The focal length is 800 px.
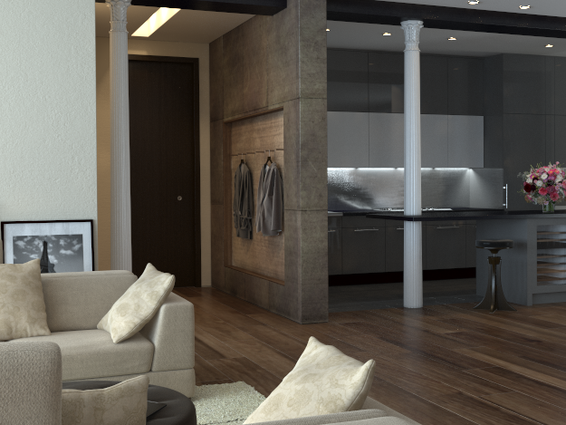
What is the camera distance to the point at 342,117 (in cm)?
1027

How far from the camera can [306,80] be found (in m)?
7.18

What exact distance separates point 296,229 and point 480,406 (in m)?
3.07

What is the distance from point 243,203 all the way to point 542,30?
147 inches

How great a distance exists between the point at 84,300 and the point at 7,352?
3415 mm

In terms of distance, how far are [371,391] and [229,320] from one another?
2.82 metres

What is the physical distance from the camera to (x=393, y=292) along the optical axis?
930cm

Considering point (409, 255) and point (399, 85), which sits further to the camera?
point (399, 85)

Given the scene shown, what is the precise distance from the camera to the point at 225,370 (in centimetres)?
549

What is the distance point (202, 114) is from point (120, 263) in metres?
3.28

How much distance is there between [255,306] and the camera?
8.31 meters

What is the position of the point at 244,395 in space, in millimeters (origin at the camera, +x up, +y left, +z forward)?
(-1076, 223, 4754)

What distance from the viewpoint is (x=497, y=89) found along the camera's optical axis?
10.8 metres

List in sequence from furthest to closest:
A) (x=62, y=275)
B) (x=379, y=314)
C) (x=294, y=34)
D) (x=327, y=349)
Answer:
(x=379, y=314) > (x=294, y=34) > (x=62, y=275) > (x=327, y=349)

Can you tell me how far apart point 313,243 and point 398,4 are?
99.5 inches

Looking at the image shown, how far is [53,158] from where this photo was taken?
6.42m

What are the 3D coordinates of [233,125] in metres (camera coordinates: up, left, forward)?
(1.01, 0.58, 9.36)

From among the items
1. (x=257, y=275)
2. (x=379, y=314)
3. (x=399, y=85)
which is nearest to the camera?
(x=379, y=314)

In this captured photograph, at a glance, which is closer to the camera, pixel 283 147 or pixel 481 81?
pixel 283 147

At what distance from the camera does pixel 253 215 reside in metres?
8.74

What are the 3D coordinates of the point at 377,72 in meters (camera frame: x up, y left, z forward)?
(1.82, -1.23, 10.43)

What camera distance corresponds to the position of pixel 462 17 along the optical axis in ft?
26.5

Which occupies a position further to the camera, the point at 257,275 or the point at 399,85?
the point at 399,85
